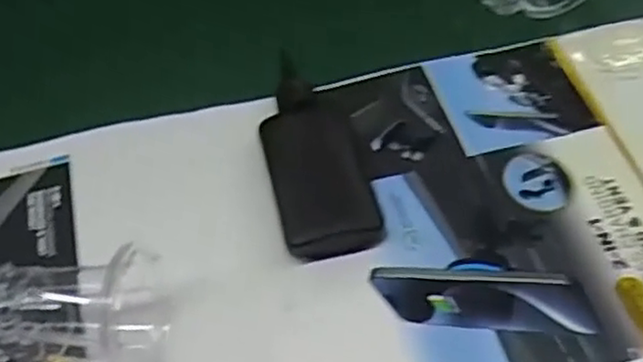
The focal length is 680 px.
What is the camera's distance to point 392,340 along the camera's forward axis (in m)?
0.349

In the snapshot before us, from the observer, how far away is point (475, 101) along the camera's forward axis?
17.20 inches

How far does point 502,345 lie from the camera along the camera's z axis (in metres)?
0.346

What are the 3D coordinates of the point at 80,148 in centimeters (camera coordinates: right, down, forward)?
(-14.3, -1.9, 40.8)

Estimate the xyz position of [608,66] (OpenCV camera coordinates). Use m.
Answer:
(0.190, -0.076, 0.452)

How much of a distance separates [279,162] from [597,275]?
0.606 feet

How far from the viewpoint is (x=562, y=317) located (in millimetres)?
354

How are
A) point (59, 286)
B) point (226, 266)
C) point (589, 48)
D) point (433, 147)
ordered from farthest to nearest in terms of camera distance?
point (589, 48), point (433, 147), point (226, 266), point (59, 286)

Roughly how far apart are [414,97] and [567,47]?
0.392 ft

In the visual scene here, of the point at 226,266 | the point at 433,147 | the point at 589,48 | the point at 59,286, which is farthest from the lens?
the point at 589,48

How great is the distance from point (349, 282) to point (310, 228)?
1.39 inches

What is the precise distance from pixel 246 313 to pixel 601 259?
0.195 metres

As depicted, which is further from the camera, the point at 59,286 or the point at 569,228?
the point at 569,228

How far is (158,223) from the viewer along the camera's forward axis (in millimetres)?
381

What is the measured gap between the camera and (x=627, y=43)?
46.7 cm

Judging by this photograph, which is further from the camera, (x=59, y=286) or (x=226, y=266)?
(x=226, y=266)

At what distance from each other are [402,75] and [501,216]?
4.66 inches

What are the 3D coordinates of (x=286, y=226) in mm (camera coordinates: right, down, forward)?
(-19, 24, 367)

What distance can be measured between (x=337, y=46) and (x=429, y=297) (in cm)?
25.8

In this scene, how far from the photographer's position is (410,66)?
454 mm

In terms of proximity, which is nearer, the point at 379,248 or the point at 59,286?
the point at 59,286

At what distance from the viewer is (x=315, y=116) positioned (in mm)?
418

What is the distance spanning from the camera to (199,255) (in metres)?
0.373
